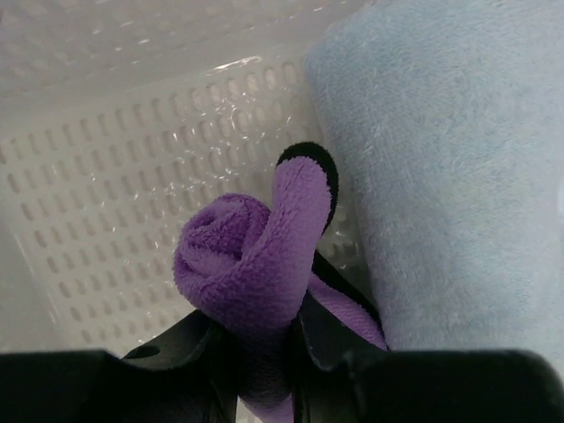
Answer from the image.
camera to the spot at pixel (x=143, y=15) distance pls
15.3cm.
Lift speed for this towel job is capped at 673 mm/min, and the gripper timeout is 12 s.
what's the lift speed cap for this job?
The lift speed is capped at 673 mm/min.
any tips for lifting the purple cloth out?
Keep a firm pinch on the bunched part and lift straight up slowly so the loose end doesn't snag or drag on anything.
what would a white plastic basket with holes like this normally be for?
It's normally used for storing or carrying things like laundry and other household items.
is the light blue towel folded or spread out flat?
It's folded into a thick bundle.
